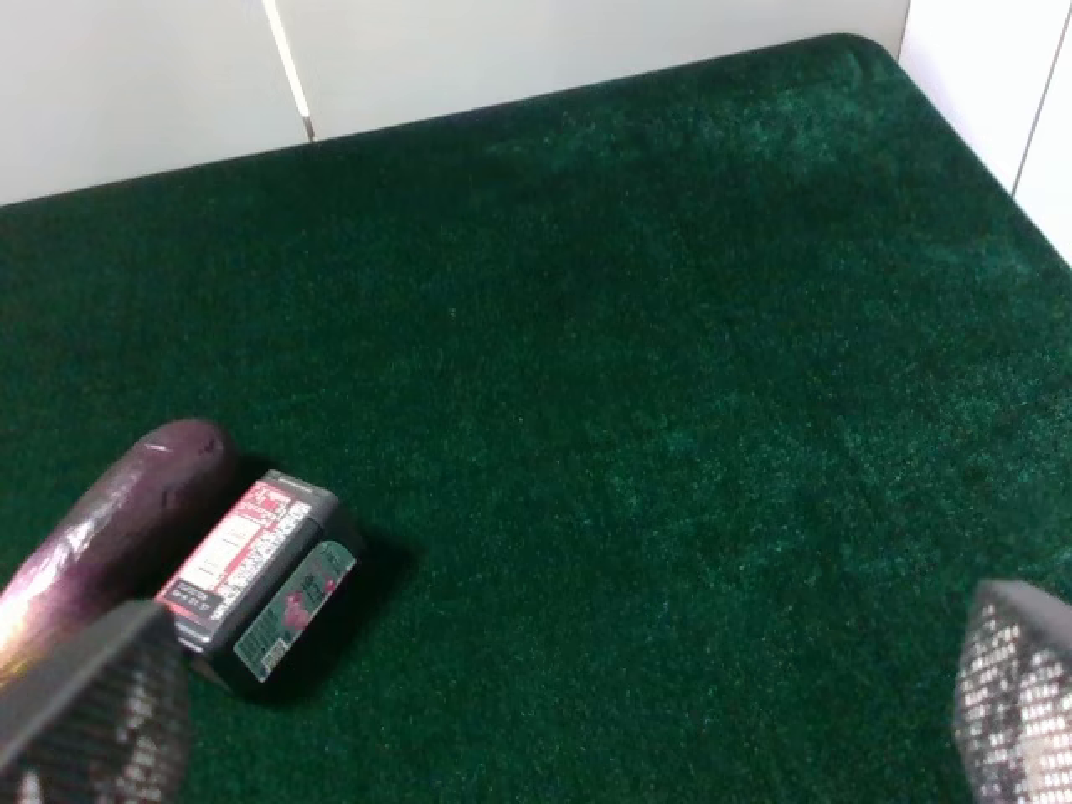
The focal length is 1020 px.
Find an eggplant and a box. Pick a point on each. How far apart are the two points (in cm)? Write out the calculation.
Eggplant: pixel (109, 521), depth: about 42.6 cm
Box: pixel (260, 578), depth: about 39.6 cm
Offset across the image: about 7.3 cm
Depth offset = 42.6 - 39.6 = 3.0 cm
Distance = sqrt(offset across the image^2 + depth offset^2) = sqrt(7.3^2 + 3.0^2) = 7.9 cm
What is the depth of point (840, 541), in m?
0.43
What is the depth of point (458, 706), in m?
0.40
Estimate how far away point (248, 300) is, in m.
0.57
